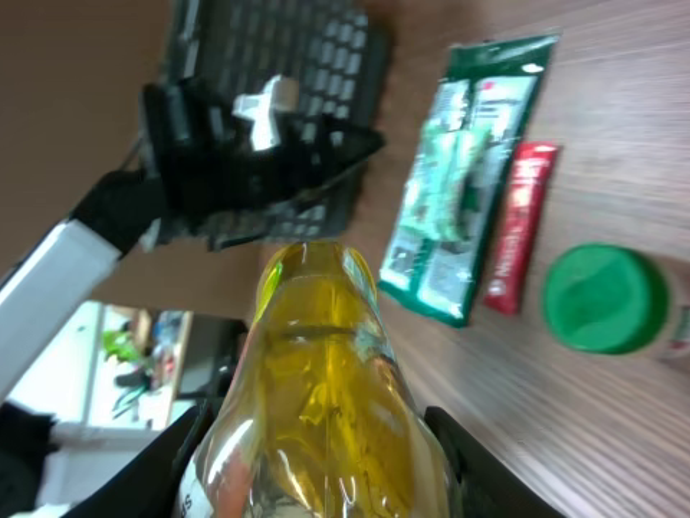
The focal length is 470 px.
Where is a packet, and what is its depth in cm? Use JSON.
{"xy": [431, 266], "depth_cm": 50.3}
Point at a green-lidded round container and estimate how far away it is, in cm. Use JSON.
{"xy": [607, 289], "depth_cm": 26.1}
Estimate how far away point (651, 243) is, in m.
0.322
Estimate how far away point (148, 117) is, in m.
0.406
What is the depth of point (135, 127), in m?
0.912
